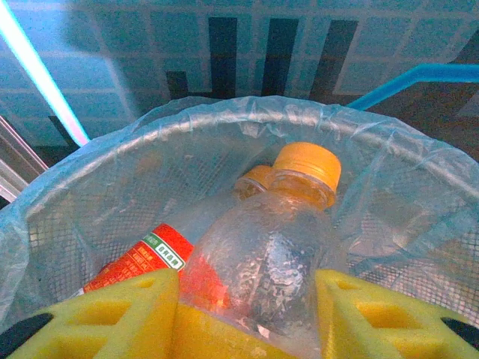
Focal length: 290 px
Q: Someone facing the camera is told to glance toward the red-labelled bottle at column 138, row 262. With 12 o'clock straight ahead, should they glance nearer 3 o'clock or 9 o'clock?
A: 3 o'clock
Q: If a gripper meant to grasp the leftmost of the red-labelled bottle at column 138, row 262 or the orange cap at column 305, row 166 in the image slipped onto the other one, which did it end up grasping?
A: the orange cap
